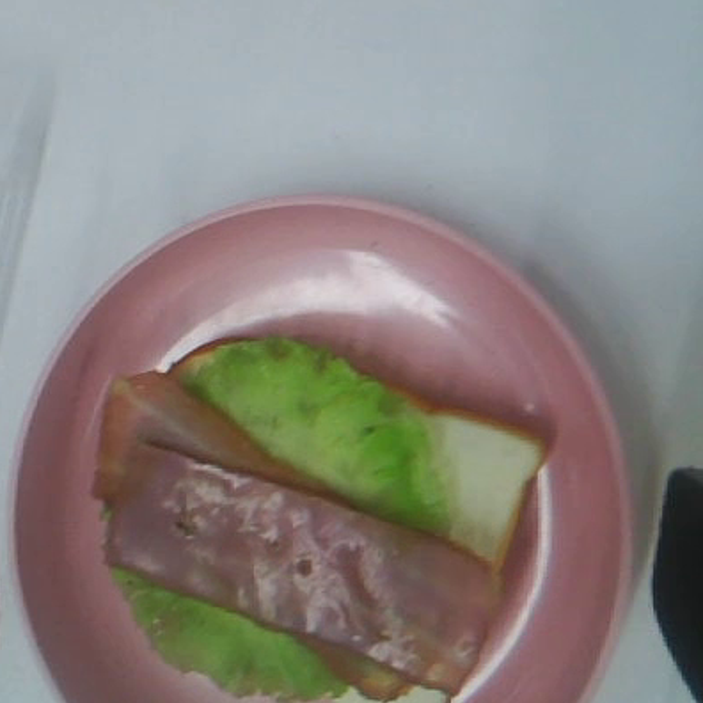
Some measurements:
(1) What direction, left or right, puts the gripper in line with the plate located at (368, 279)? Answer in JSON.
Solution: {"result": "right"}
